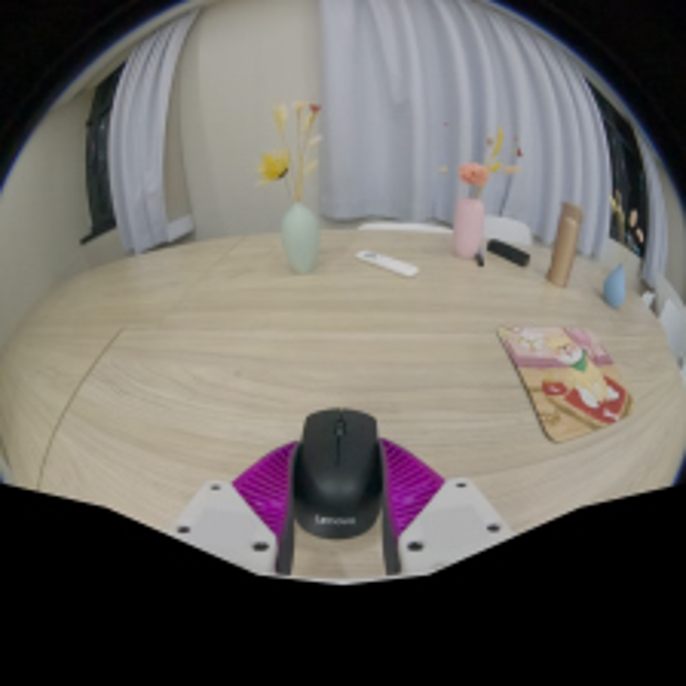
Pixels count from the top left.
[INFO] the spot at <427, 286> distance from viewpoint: 462 mm
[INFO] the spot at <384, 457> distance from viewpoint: 123 mm
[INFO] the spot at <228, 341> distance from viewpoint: 352 mm
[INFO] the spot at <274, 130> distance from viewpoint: 842 mm
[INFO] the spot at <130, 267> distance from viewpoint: 692 mm
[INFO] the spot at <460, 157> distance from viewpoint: 793 mm
